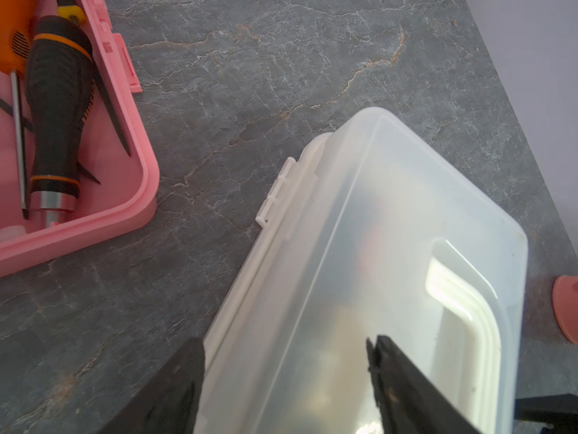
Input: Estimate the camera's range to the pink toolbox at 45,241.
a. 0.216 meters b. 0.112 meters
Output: b. 0.112 meters
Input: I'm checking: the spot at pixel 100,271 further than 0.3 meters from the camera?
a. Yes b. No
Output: b. No
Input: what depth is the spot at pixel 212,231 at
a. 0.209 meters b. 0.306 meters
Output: a. 0.209 meters
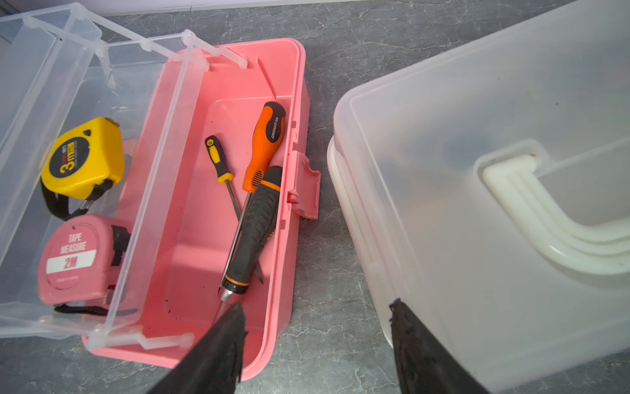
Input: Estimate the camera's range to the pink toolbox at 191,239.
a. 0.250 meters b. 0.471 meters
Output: a. 0.250 meters
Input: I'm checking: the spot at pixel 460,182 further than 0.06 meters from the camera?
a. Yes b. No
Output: a. Yes
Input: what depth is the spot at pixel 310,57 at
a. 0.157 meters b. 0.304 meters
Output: b. 0.304 meters
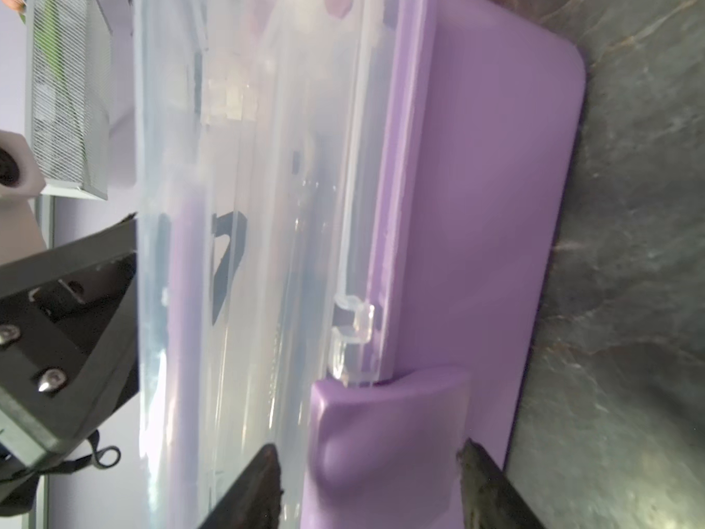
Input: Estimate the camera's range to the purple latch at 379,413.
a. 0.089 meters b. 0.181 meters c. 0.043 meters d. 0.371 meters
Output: a. 0.089 meters
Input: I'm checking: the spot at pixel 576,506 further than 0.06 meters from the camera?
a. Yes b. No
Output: a. Yes
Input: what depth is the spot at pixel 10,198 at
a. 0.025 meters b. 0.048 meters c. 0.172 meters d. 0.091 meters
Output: c. 0.172 meters
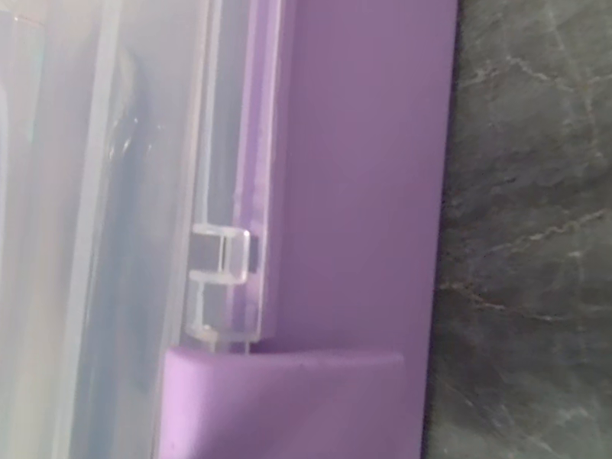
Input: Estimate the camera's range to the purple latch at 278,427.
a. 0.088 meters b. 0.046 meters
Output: a. 0.088 meters
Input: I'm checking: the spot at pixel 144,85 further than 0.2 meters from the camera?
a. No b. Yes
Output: a. No
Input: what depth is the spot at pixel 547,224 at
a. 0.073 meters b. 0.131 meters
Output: b. 0.131 meters
